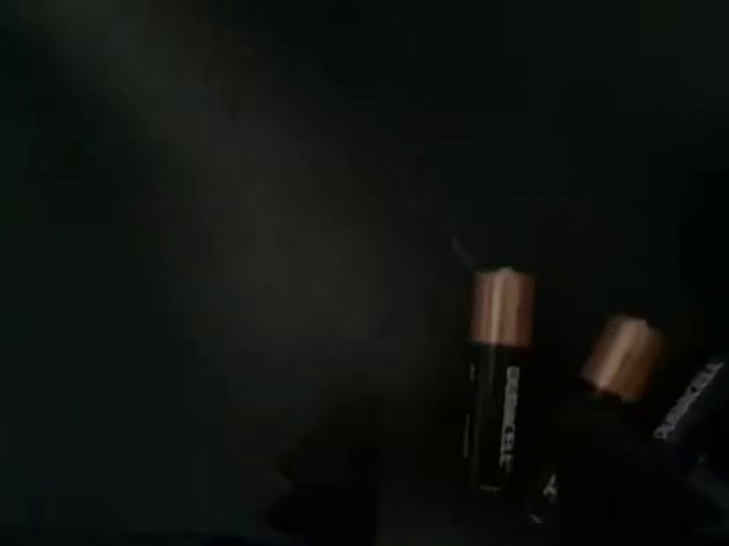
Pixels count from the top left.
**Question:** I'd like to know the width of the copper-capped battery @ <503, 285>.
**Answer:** 1.3 centimeters

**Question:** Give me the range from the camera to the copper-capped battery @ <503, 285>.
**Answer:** 13.1 centimeters, roughly.

